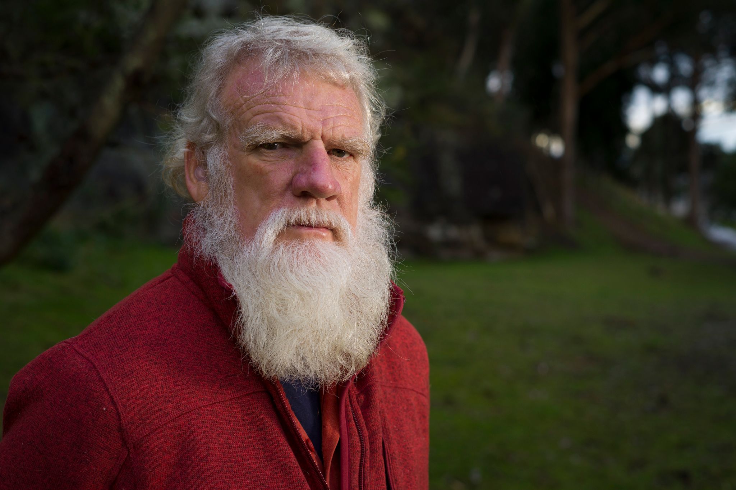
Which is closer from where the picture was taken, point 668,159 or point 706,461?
point 706,461

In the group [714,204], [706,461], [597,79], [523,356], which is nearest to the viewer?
[706,461]

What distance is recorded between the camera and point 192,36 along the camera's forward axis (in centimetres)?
363

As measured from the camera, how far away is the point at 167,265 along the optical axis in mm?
8656

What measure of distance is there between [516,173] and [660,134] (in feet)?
70.3

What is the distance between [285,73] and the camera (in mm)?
1610

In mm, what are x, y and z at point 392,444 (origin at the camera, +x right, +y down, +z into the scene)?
(72, 589, 1668)

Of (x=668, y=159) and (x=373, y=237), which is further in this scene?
(x=668, y=159)

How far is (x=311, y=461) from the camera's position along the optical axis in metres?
1.39

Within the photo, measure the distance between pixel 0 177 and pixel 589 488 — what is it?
24.5 feet

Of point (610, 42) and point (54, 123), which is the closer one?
point (54, 123)

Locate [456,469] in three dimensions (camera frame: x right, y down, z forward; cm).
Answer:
(70, 177, 445)

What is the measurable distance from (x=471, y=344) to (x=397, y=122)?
390cm

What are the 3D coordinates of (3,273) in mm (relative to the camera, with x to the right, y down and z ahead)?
(-4274, 329, 6625)

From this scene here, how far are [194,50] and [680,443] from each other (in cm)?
499

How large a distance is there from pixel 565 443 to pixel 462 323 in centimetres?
366

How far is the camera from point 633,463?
458cm

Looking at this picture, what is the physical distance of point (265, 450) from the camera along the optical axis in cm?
137

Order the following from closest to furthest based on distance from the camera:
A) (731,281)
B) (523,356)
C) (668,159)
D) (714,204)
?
1. (523,356)
2. (731,281)
3. (714,204)
4. (668,159)

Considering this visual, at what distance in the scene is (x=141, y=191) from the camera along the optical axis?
10.2 metres

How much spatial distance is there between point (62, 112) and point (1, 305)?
2591 mm

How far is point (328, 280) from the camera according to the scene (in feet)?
5.29

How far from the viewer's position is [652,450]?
188 inches
